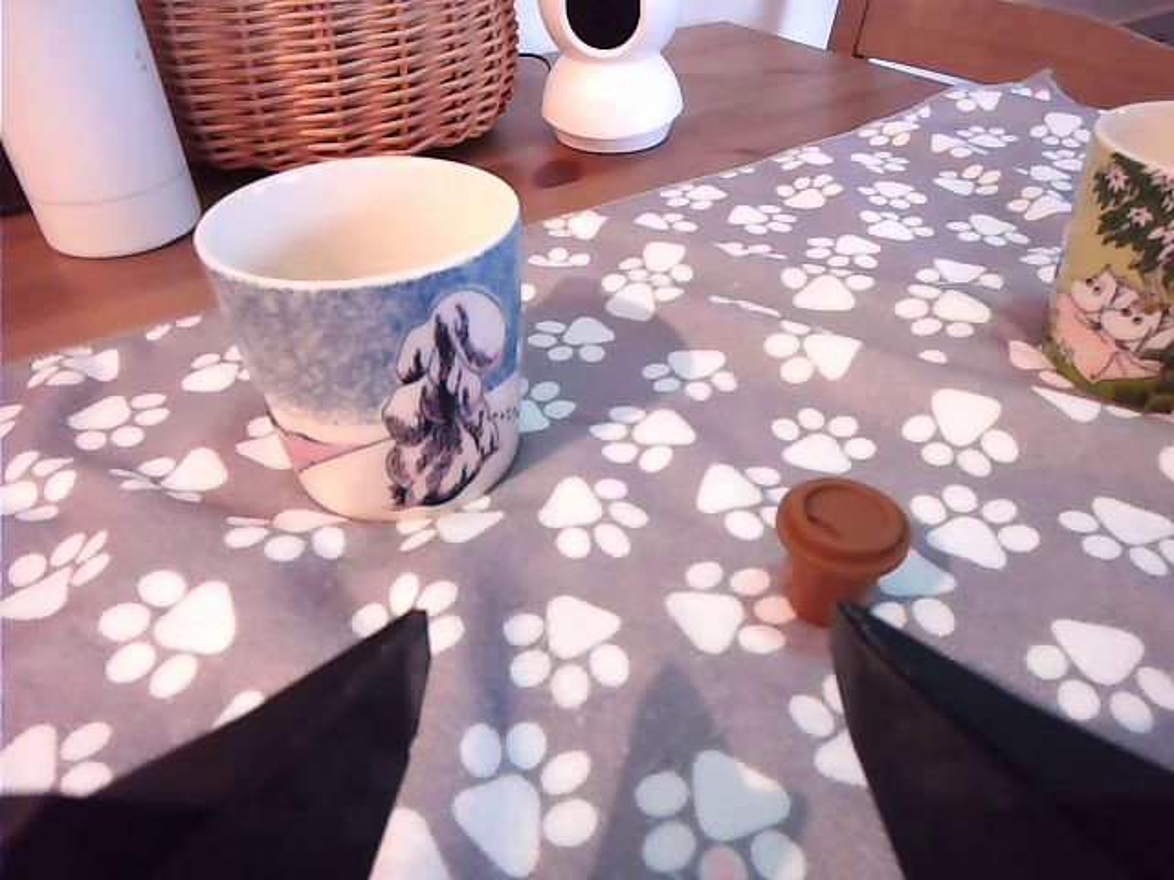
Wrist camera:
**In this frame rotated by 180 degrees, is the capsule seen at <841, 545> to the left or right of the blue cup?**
left

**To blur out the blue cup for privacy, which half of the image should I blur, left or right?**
left

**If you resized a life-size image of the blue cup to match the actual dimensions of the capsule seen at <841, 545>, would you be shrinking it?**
yes

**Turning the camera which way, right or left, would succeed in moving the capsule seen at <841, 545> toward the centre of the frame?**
right

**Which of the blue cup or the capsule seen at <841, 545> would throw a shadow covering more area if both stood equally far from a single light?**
the blue cup

